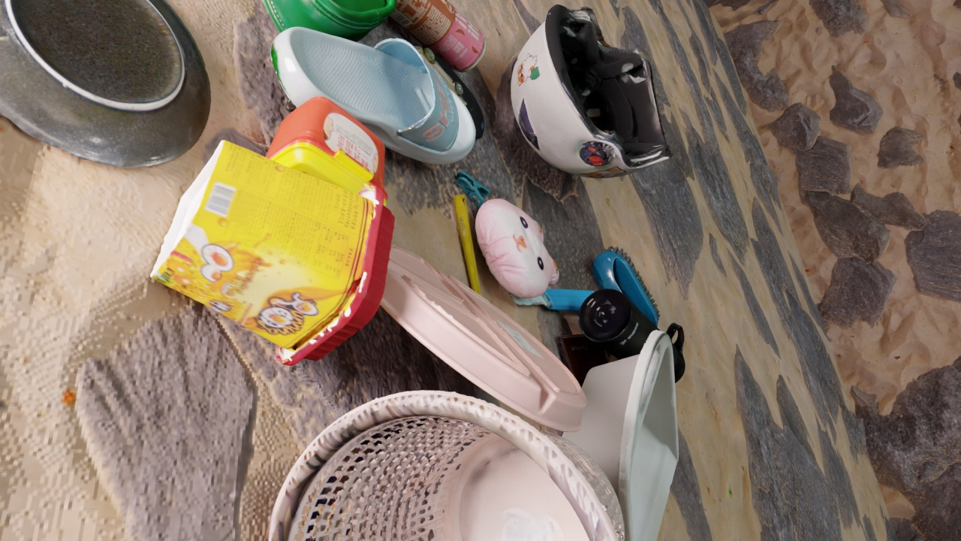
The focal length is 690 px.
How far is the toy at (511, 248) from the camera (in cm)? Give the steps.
Edge pixels: (490, 198), (535, 297)
Physical size across the line of sight ≈ 12.6 cm
Size in the image = √((535 - 490)² + (297 - 198)²) = 109 px
Depth = focal length × physical size / size in the image = 690 × 12.6 / 109 = 79.8 cm
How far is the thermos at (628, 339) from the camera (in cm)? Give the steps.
Edge pixels: (581, 305), (685, 364)
Physical size across the line of sight ≈ 15.9 cm
Size in the image = √((685 - 581)² + (364 - 305)²) = 120 px
Depth = focal length × physical size / size in the image = 690 × 15.9 / 120 = 91.4 cm
